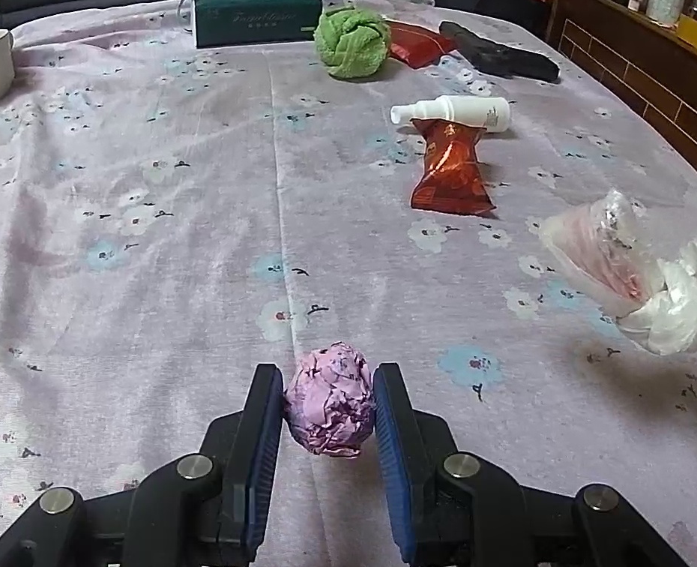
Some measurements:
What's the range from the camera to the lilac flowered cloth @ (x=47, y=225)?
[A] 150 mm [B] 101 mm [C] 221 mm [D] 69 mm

C

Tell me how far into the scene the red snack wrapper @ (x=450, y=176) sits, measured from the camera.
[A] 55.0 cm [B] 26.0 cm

B

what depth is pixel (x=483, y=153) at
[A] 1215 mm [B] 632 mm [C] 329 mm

C

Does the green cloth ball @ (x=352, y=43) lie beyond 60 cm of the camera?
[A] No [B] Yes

A

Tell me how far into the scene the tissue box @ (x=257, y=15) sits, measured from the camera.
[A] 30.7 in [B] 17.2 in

B

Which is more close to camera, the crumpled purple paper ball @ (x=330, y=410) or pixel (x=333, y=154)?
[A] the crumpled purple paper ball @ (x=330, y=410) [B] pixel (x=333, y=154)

A

